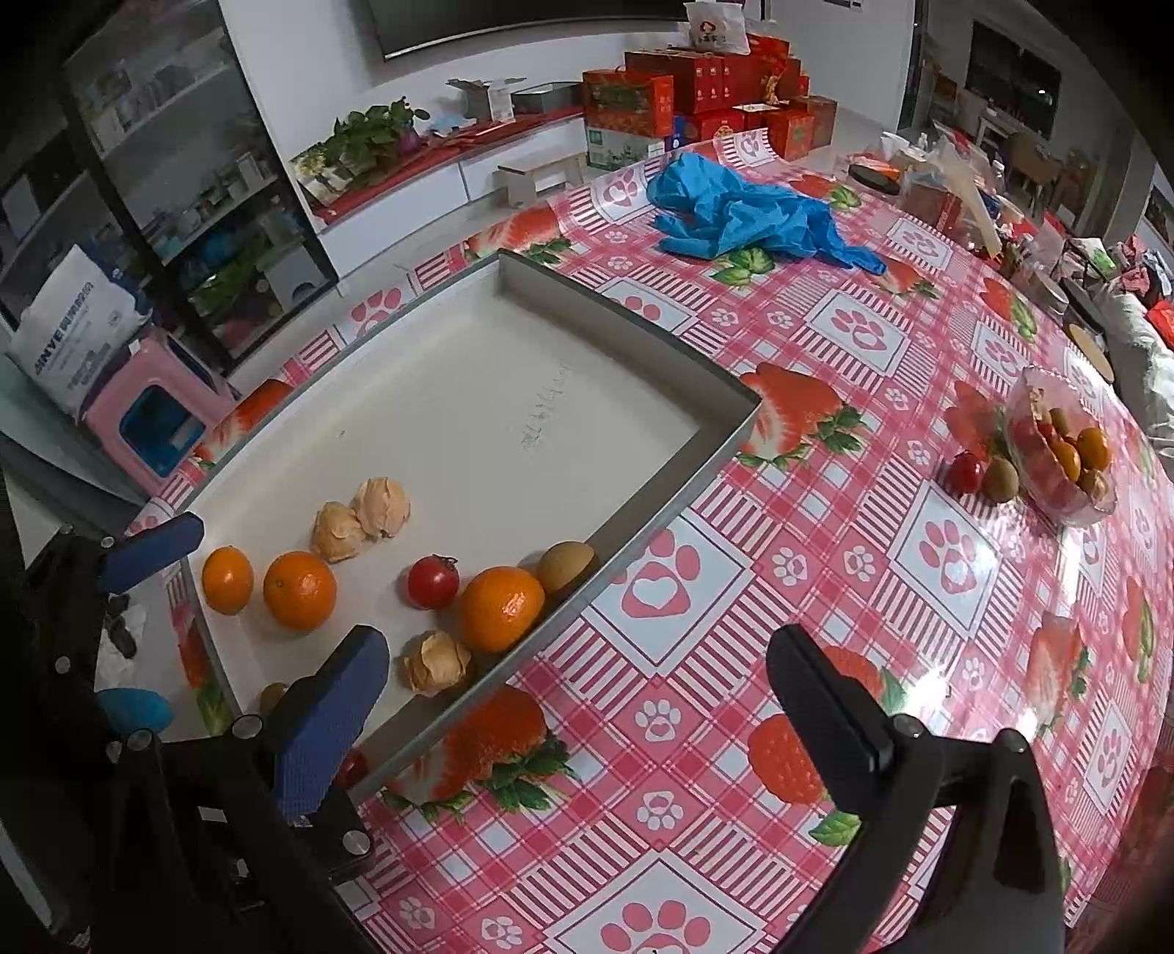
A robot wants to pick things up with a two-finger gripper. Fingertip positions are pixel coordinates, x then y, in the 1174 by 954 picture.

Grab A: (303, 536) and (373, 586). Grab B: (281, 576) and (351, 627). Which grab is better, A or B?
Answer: B

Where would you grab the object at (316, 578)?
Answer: [[290, 672], [315, 528]]

